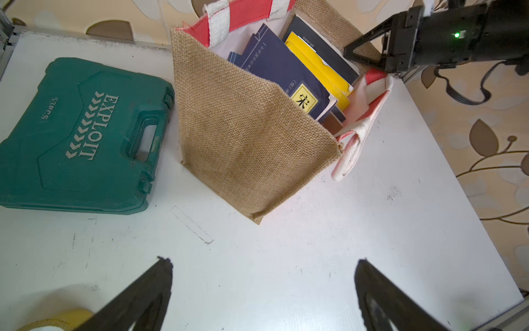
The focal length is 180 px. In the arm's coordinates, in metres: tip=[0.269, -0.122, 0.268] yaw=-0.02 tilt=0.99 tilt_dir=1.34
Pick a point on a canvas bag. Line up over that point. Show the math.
Canvas bag: at (256, 147)
Going straight down, the gripper lands at: (218, 269)
Error right in the image ≈ 0.010 m
Error up in the image ≈ 0.105 m
Image right, in the arm's axes = (cos(yaw), sin(yaw)) = (cos(-0.02), sin(-0.02)) = (1.000, -0.020)
Image up, in the arm's axes = (-sin(yaw), cos(yaw)) = (0.020, 1.000)
Move = error right × image right + error up × image up = 0.010 × (1.000, -0.020) + 0.105 × (0.020, 1.000) = (0.012, 0.105) m
Goal = tip + move = (0.269, -0.122) + (0.012, 0.105) = (0.281, -0.017) m
Distance to move = √(0.012² + 0.105²) = 0.106 m
Lined up before the move (within 0.02 m)? 0.106 ≥ 0.02, so no
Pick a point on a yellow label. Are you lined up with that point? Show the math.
Yellow label: at (304, 98)
Going straight down, the gripper lands at: (218, 269)
Error right in the image ≈ 0.082 m
Error up in the image ≈ 0.203 m
Image right, in the arm's axes = (cos(yaw), sin(yaw)) = (cos(-0.02), sin(-0.02)) = (1.000, -0.020)
Image up, in the arm's axes = (-sin(yaw), cos(yaw)) = (0.020, 1.000)
Move = error right × image right + error up × image up = 0.082 × (1.000, -0.020) + 0.203 × (0.020, 1.000) = (0.086, 0.201) m
Goal = tip + move = (0.269, -0.122) + (0.086, 0.201) = (0.355, 0.079) m
Distance to move = √(0.086² + 0.201²) = 0.219 m
Lined up (within 0.02 m)? 0.219 ≥ 0.02, so no
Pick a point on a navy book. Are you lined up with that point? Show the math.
Navy book: at (269, 60)
Going straight down, the gripper lands at: (218, 269)
Error right in the image ≈ 0.025 m
Error up in the image ≈ 0.241 m
Image right, in the arm's axes = (cos(yaw), sin(yaw)) = (cos(-0.02), sin(-0.02)) = (1.000, -0.020)
Image up, in the arm's axes = (-sin(yaw), cos(yaw)) = (0.020, 1.000)
Move = error right × image right + error up × image up = 0.025 × (1.000, -0.020) + 0.241 × (0.020, 1.000) = (0.030, 0.240) m
Goal = tip + move = (0.269, -0.122) + (0.030, 0.240) = (0.299, 0.118) m
Distance to move = √(0.030² + 0.240²) = 0.242 m
Lined up (within 0.02 m)? 0.242 ≥ 0.02, so no
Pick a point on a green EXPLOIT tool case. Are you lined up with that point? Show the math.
Green EXPLOIT tool case: at (70, 167)
Going straight down, the gripper lands at: (218, 269)
Error right in the image ≈ -0.228 m
Error up in the image ≈ 0.124 m
Image right, in the arm's axes = (cos(yaw), sin(yaw)) = (cos(-0.02), sin(-0.02)) = (1.000, -0.020)
Image up, in the arm's axes = (-sin(yaw), cos(yaw)) = (0.020, 1.000)
Move = error right × image right + error up × image up = -0.228 × (1.000, -0.020) + 0.124 × (0.020, 1.000) = (-0.226, 0.129) m
Goal = tip + move = (0.269, -0.122) + (-0.226, 0.129) = (0.043, 0.007) m
Distance to move = √((-0.226)² + 0.129²) = 0.260 m
Lined up (within 0.02 m)? 0.260 ≥ 0.02, so no
